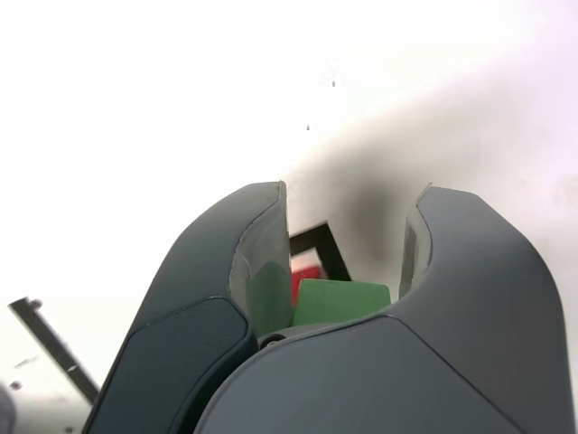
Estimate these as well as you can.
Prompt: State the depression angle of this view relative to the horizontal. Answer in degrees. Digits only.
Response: 71

